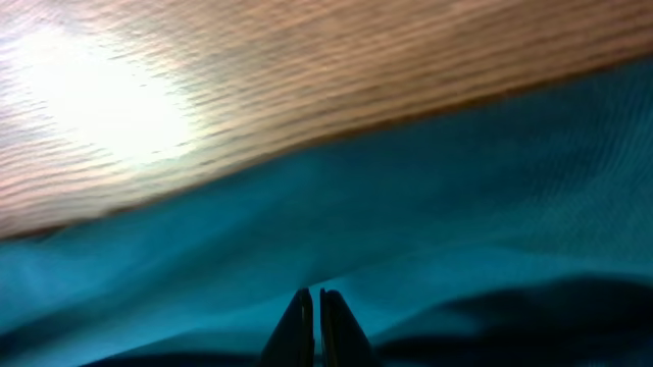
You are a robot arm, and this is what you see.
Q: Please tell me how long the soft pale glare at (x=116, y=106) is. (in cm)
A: About 6.3 centimeters.
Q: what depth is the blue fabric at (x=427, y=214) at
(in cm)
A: About 11.0 centimeters.
